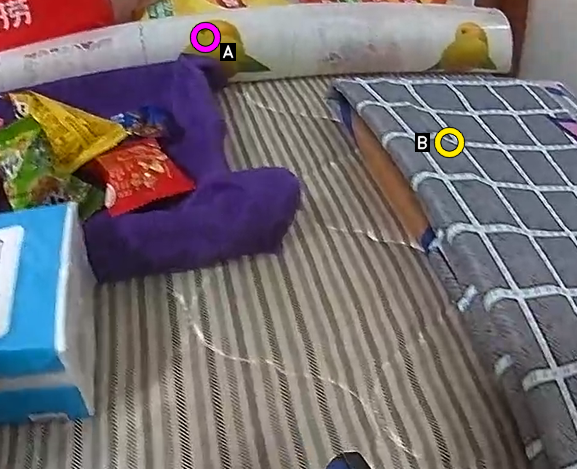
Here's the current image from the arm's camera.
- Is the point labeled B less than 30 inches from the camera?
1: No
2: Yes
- 2
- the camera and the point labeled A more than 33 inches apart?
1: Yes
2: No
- 2
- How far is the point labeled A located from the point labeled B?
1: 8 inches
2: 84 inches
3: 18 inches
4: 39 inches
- 1
